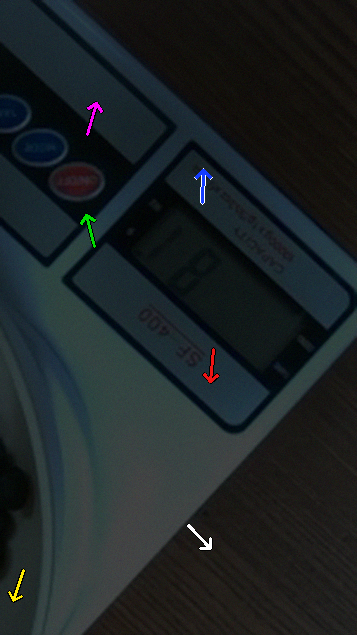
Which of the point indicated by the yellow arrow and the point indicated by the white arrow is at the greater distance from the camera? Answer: The point indicated by the white arrow.
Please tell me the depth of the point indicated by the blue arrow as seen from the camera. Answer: 232 mm.
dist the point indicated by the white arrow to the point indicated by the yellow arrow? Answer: 69 mm.
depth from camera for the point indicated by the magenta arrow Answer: 235 mm.
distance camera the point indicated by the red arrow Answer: 223 mm.
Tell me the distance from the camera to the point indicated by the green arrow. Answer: 231 mm.
